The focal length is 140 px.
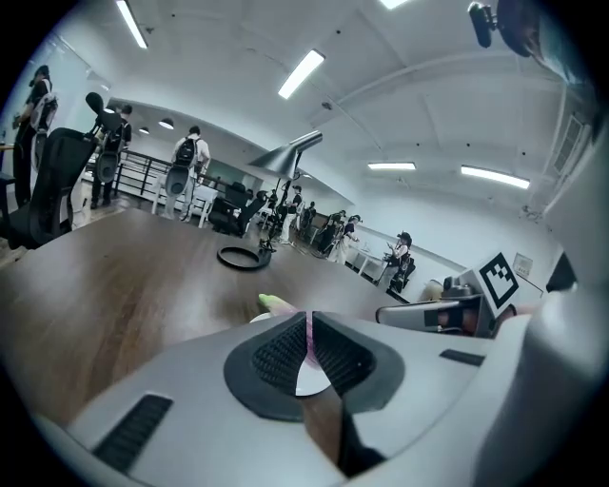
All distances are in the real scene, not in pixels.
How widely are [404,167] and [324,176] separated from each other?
2302mm

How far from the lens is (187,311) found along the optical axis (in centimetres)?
17.6

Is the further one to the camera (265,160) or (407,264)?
(407,264)

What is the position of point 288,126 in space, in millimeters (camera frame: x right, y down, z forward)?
(-446, -2983, 3075)

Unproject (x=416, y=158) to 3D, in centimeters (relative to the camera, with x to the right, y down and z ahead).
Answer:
(263.7, -202.5, 266.3)

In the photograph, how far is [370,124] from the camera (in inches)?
98.08

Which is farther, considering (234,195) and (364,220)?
(364,220)

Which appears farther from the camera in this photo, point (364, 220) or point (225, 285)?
point (364, 220)

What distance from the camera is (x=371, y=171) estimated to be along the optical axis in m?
4.202

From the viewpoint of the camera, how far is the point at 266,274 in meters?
0.421

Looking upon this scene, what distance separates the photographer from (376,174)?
165.79 inches

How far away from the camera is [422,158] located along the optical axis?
2.523 metres

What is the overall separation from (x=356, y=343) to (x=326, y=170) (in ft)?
15.374

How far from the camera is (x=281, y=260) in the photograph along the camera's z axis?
1.915ft

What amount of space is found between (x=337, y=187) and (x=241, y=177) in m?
3.219

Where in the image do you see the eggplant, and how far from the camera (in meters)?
(274, 302), 0.255 meters

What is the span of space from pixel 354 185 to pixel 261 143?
10.894 ft

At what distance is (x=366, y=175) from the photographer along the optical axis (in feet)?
15.012
